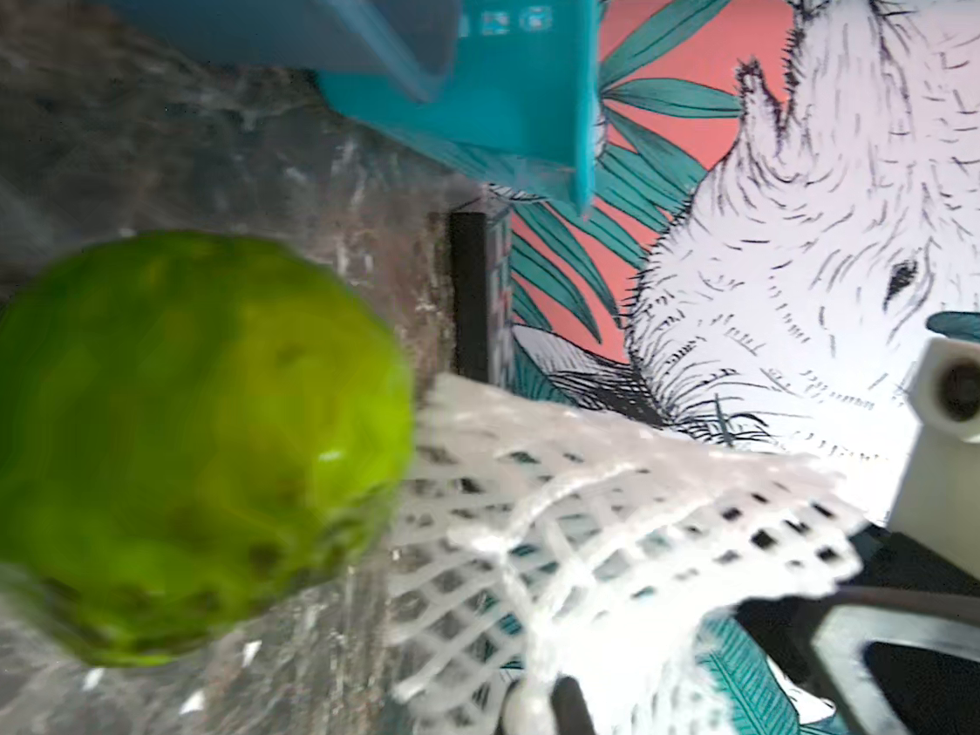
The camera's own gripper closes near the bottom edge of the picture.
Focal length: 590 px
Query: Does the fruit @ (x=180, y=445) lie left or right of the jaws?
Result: left
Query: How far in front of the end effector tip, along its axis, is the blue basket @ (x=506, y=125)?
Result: 15.0 centimeters
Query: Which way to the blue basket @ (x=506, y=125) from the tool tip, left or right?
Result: left
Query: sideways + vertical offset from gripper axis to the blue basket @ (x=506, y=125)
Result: 1.2 centimeters to the left, 6.9 centimeters up
